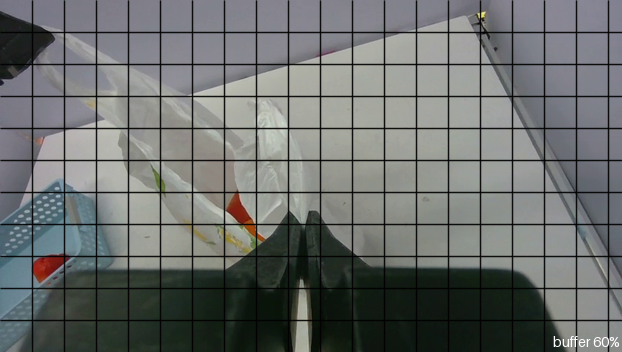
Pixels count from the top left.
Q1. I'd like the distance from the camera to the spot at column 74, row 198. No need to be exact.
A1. 639 millimetres.

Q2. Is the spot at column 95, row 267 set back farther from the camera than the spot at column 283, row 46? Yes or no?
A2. No.

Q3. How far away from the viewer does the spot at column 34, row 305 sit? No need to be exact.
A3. 562 millimetres.

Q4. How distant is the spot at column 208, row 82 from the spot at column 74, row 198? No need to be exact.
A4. 380 millimetres.

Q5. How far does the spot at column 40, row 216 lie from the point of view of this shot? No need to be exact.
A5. 675 millimetres.

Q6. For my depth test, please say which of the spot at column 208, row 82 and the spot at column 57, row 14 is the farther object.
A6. The spot at column 208, row 82.

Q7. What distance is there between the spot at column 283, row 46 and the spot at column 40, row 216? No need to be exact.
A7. 640 millimetres.

